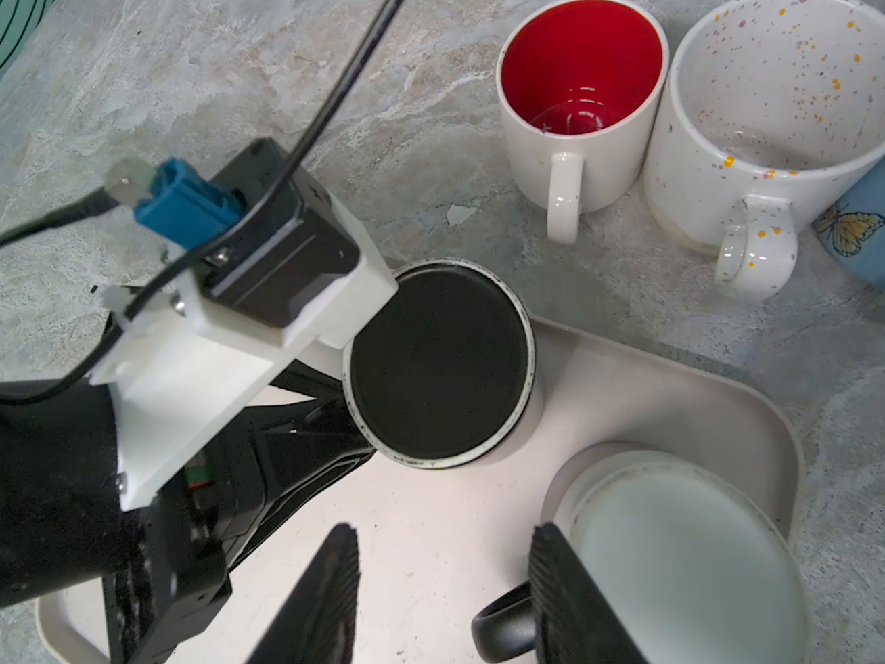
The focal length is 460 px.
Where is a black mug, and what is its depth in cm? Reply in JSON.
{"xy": [441, 365], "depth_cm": 18.1}
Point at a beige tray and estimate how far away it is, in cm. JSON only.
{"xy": [651, 380], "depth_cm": 24.8}
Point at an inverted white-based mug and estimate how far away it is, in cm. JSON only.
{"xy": [687, 563], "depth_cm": 13.6}
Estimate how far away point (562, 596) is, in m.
0.071
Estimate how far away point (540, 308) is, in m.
0.279
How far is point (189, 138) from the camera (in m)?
0.399
